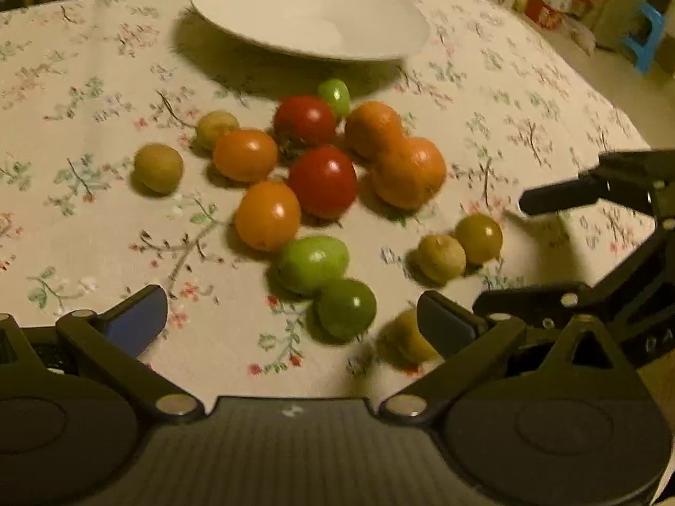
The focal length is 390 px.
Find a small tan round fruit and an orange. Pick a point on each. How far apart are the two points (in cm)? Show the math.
Small tan round fruit: at (160, 168), depth ≈ 19.7 cm
Orange: at (409, 172), depth ≈ 20.3 cm
Gap in the image plane ≈ 13.3 cm
Depth gap = 20.3 − 19.7 = 0.6 cm
Straight-line distance = √(gap in the image plane² + depth gap²) = √(13.3² + 0.6²) = 13.3 cm
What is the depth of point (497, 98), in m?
0.318
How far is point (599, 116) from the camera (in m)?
0.337
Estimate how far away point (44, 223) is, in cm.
18.4
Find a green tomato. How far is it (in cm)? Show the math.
Pixel: (346, 305)
Opposite edges: (324, 329), (366, 286)
Apparent size = √((366 − 324)² + (329 − 286)²) = 60 px
True size ≈ 2.6 cm
Depth = focal length × true size / apparent size = 390 × 2.6 / 60 = 16.9 cm
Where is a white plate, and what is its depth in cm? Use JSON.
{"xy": [282, 5], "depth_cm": 34.9}
